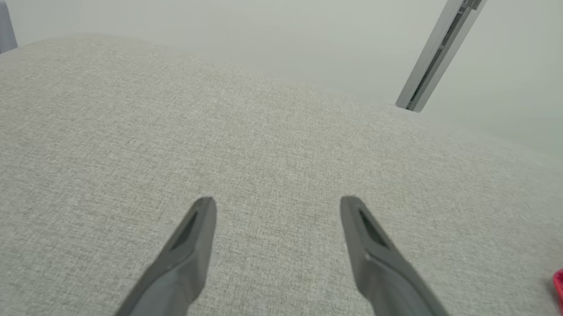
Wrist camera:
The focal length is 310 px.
which is nearer, the point at column 416, row 157 or the point at column 53, row 258
the point at column 53, row 258
which is nearer, the point at column 85, row 161 or the point at column 264, row 134
the point at column 85, row 161
which is nearer, the point at column 138, row 177 or the point at column 157, row 131
the point at column 138, row 177
Does the gap between the lens and the point at column 92, row 147 exceed 10 centimetres? Reply YES or NO.
YES
